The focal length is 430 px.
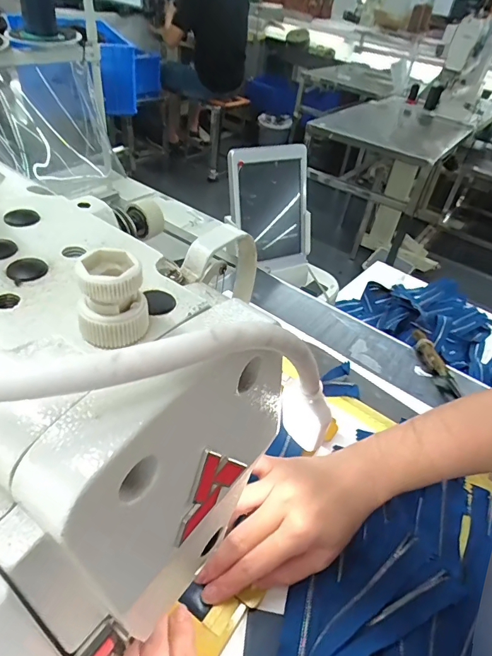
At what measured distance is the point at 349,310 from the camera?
1039 mm

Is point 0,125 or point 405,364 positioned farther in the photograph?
point 0,125

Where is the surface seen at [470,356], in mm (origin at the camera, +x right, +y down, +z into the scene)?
(491, 62, 932)

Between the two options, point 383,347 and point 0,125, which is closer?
point 383,347

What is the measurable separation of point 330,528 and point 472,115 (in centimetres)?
243.0

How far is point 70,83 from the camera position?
0.84m

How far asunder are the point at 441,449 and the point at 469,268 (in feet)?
7.88

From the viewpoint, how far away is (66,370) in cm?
9.3

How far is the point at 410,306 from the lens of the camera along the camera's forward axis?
97.6 centimetres

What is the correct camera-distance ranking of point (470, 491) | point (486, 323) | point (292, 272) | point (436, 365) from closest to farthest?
point (470, 491) → point (436, 365) → point (292, 272) → point (486, 323)

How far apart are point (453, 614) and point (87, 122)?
1.00 meters

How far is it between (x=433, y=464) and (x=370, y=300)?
2.398 feet

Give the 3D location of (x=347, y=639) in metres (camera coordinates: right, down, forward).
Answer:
(0.068, 0.209, 0.285)

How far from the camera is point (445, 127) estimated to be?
6.632 feet

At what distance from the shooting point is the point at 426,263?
7.516ft

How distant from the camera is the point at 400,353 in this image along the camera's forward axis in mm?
528

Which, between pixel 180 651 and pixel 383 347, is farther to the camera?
pixel 383 347

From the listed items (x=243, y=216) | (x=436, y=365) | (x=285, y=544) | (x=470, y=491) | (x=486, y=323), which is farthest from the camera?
(x=486, y=323)

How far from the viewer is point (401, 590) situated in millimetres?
317

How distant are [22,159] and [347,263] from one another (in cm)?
176.4

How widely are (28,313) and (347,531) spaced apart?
10.87 inches

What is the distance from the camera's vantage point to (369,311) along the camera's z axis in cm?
102.7

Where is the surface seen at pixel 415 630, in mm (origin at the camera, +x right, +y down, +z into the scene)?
(120, 213, 300)
